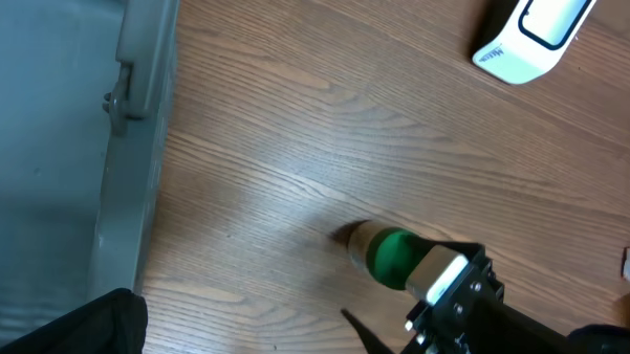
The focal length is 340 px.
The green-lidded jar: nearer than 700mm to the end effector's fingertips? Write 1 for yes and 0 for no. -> 1
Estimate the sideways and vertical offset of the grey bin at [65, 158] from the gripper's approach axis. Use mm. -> The gripper should go 254mm left and 56mm down.
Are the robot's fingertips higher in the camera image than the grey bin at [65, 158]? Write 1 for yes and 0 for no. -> 0.
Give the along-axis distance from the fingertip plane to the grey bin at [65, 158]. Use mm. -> Roughly 266mm ahead of the tips.
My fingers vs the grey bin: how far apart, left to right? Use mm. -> Looks like 254mm left.
